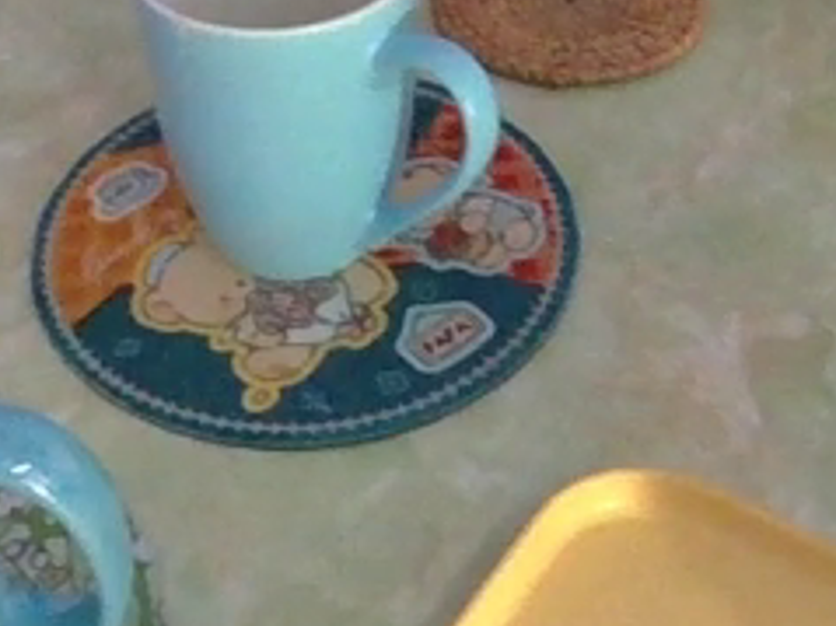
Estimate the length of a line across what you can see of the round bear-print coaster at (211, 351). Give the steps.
Physical size ≈ 17.5 cm
Edges: (32, 275), (567, 290)
Size in pixels = √((567 − 32)² + (290 − 275)²) = 535 px
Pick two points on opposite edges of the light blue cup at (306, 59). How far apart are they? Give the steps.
Physical size ≈ 8.3 cm
Edges: (162, 132), (415, 5)
Size in pixels = √((415 − 162)² + (132 − 5)²) = 283 px
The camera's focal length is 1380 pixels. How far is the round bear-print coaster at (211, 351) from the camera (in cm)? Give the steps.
Depth = focal length × physical size ÷ size in pixels = 1380 × 17.5 ÷ 535 = 45.1 cm
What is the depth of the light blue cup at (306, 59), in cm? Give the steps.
Depth = focal length × physical size ÷ size in pixels = 1380 × 8.3 ÷ 283 = 40.5 cm
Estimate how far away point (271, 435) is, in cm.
40.8
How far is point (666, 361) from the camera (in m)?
0.424
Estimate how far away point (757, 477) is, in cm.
39.4
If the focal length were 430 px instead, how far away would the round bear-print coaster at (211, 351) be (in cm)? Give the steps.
Depth = focal length × physical size ÷ size in pixels = 430 × 17.5 ÷ 535 = 14.1 cm
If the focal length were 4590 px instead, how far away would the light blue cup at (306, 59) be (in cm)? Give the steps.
Depth = focal length × physical size ÷ size in pixels = 4590 × 8.3 ÷ 283 = 134.6 cm
